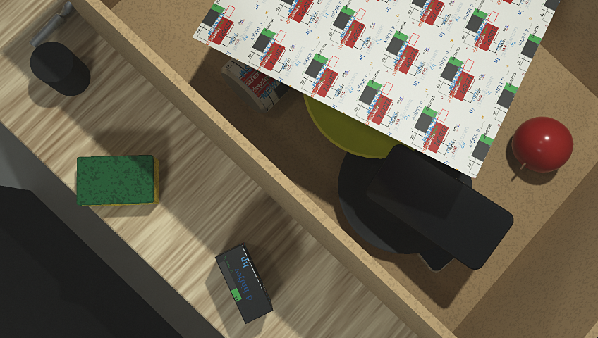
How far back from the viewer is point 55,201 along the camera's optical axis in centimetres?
144.7

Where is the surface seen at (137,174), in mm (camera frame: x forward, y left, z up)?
(613, 184, -7)

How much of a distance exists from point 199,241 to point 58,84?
0.795 ft

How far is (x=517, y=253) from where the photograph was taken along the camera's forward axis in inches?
26.65

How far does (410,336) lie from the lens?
2.158ft

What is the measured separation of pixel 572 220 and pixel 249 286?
385 mm

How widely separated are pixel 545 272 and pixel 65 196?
1.249 meters

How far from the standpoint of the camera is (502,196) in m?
0.683

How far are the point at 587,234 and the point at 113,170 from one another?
528 millimetres

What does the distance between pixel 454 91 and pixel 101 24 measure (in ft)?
1.132

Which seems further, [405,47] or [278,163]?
[278,163]

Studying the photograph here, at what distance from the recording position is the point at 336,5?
523 millimetres

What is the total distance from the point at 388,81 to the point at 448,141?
78 mm

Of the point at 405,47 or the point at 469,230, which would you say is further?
the point at 469,230

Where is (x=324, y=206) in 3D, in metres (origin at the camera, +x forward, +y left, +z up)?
(0.664, -0.031, -0.047)

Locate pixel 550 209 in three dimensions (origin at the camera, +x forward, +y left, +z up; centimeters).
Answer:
(68.6, -32.2, -5.2)

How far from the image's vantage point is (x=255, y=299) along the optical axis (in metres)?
0.571

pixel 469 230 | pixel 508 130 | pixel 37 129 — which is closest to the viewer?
pixel 469 230

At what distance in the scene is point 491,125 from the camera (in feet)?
1.612

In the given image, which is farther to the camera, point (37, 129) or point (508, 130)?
point (508, 130)

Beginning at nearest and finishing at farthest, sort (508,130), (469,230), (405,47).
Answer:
(405,47)
(469,230)
(508,130)

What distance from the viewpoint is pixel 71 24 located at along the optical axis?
66.6 centimetres

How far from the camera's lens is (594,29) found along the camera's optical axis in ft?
2.027
